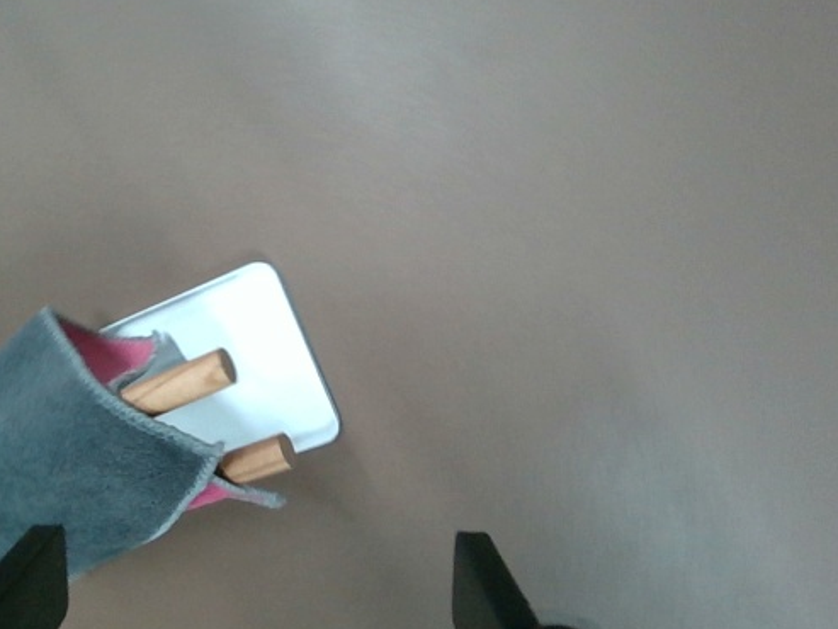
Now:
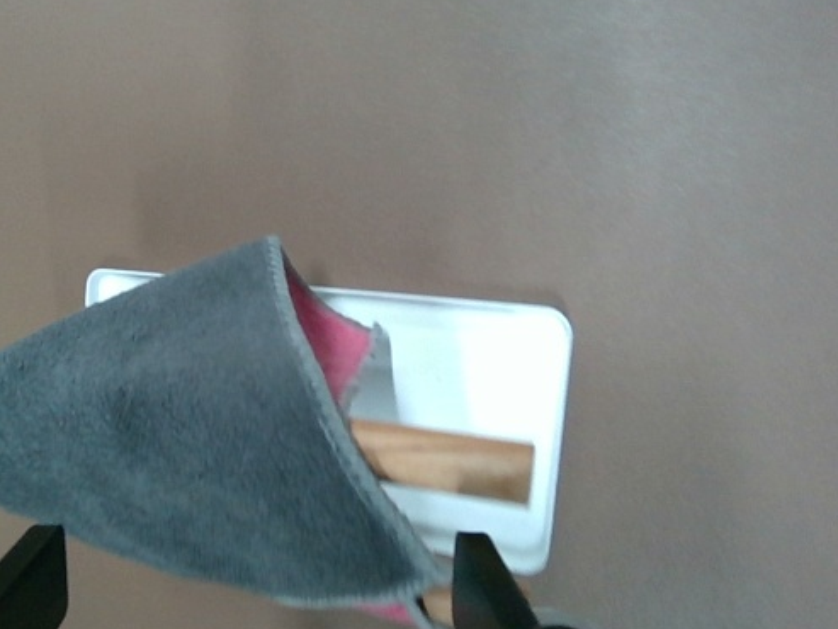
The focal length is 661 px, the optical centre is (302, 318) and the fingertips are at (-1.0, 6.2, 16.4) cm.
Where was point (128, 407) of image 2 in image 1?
out of view
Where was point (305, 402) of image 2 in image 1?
[85, 393]
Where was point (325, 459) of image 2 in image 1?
[110, 419]
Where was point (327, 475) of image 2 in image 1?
[116, 427]
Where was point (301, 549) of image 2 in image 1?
[131, 482]
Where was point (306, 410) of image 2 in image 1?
[87, 397]
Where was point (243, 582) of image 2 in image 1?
[125, 534]
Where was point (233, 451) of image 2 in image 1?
[58, 445]
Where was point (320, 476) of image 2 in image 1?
[113, 431]
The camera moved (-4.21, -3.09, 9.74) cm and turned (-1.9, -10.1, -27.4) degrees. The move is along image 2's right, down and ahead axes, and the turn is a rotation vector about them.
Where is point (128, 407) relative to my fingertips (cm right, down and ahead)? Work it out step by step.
Same point in image 1: out of view, so can't triangulate
Depth ≈ 18.3 cm
Right of the camera = (x - centre x) · depth / focal length = (128 - 302) · 18.3 / 661 = -4.8 cm
Down from the camera = (y - centre y) · depth / focal length = (407 - 318) · 18.3 / 661 = 2.5 cm
From the fingertips = (right, down, depth) - fingertips = (-4.8, 2.5, 18.3) - (-1.0, 6.2, 16.4) = (-3.8, -3.7, 1.9) cm
Would the fingertips close on that exact spot? no
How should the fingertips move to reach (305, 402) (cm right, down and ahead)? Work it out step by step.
Same point in image 1: (85, 393)
Lens distortion: small
With the camera's turn undone = (85, 393) rotated by (1.9, 10.1, 27.4) degrees = (200, 292)
Disparity in y = 292 - 402 = -110 px
Pixels from centre = 292 - 318 = -26 px
Depth = (focal length · move down - pixels from centre · move ahead) / disparity = (661 · (-3.09) - (-26) · 9.74) / (-110) = (-2042.49 - (-253.24)) / (-110) = -1789.25 / (-110) = 16.3 cm
Right of the camera = (x - centre x) · depth / focal length = (305 - 302) · 16.3 / 661 = 0.1 cm
Down from the camera = (y - centre y) · depth / focal length = (402 - 318) · 16.3 / 661 = 2.1 cm
From the fingertips = (right, down, depth) - fingertips = (0.1, 2.1, 16.3) - (-1.0, 6.2, 16.4) = (1.1, -4.1, -0.1) cm
Would the fingertips close on that exact spot? no
